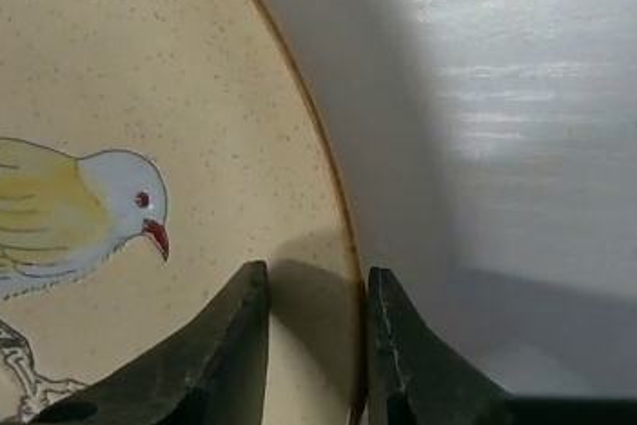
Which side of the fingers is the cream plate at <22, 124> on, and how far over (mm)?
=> 68 mm to the left.
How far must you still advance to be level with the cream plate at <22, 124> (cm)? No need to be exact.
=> 3 cm.
